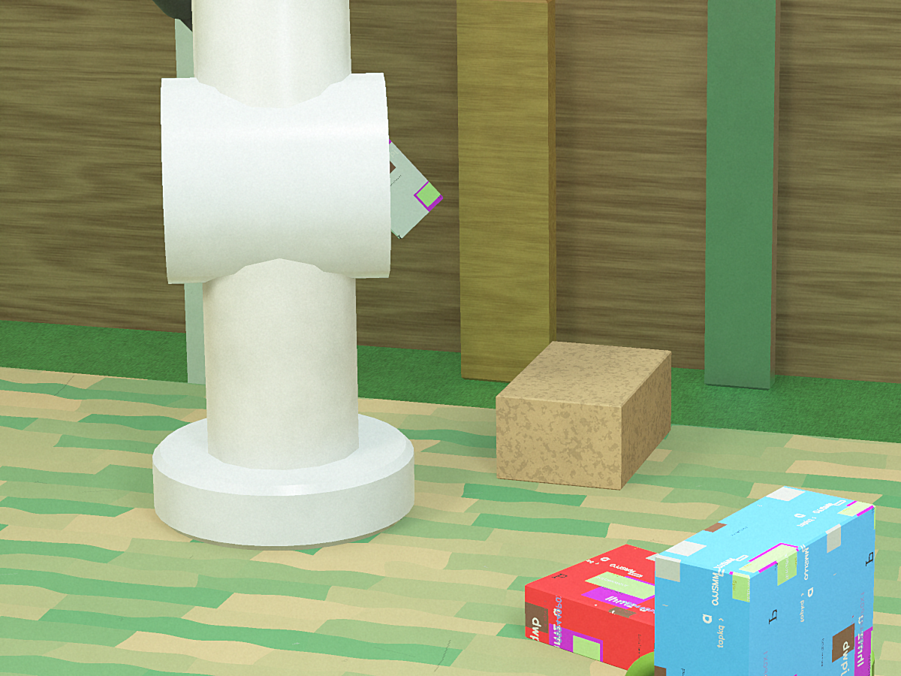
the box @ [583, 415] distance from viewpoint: 6 feet
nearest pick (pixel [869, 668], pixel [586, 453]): pixel [869, 668]
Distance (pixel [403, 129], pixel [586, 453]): 10 feet
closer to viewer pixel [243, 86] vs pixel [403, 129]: pixel [243, 86]
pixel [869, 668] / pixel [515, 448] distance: 2 feet
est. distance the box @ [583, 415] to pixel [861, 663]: 2 feet
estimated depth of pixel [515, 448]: 6 feet
